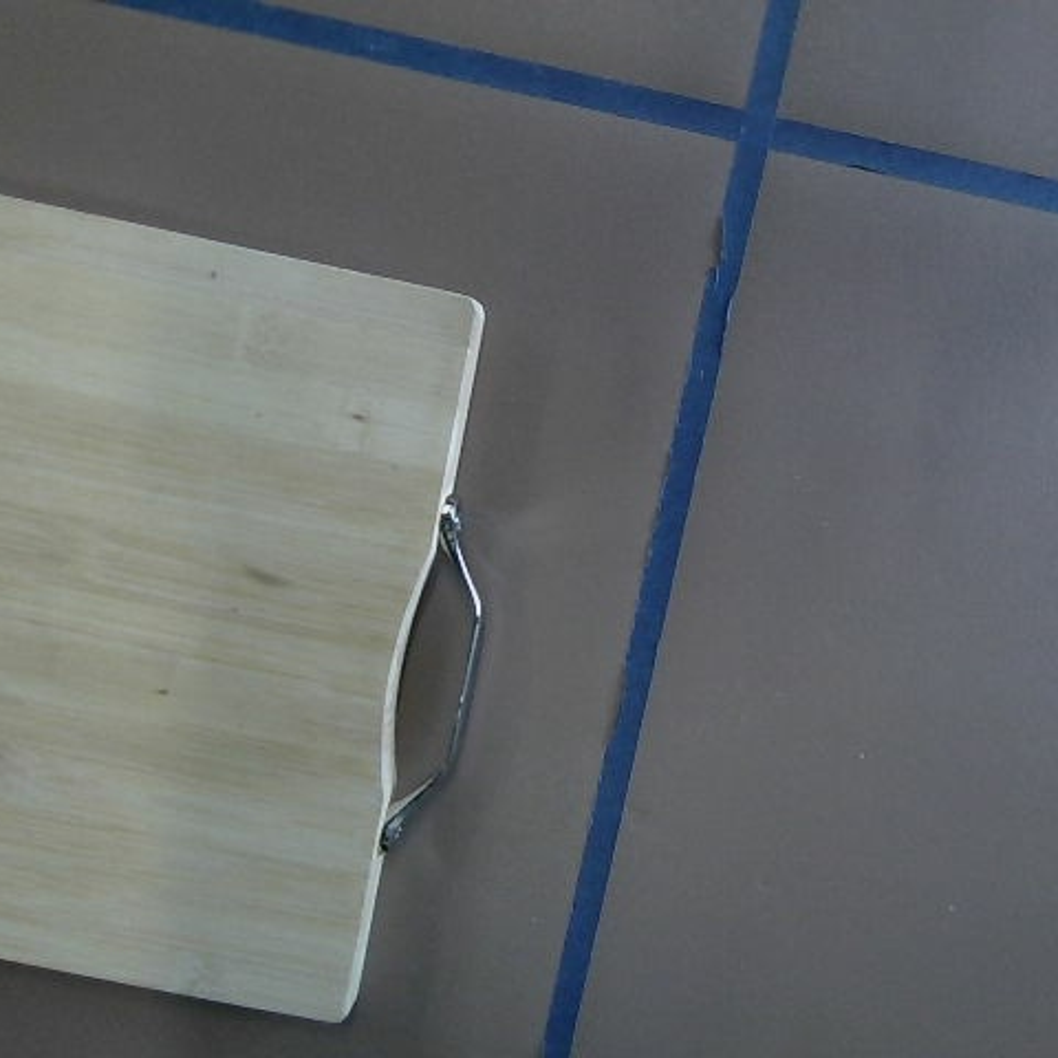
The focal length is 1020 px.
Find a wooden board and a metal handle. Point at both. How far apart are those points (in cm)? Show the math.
Wooden board: at (212, 430), depth ≈ 31.8 cm
Metal handle: at (402, 810), depth ≈ 34.0 cm
Difference in the image plane ≈ 13.6 cm
Depth difference = 34.0 - 31.8 = 2.2 cm
Total distance = sqrt(difference in the image plane^2 + depth difference^2) = sqrt(13.6^2 + 2.2^2) = 13.8 cm
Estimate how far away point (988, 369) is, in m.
0.34
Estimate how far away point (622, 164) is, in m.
0.33
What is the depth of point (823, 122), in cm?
32.8
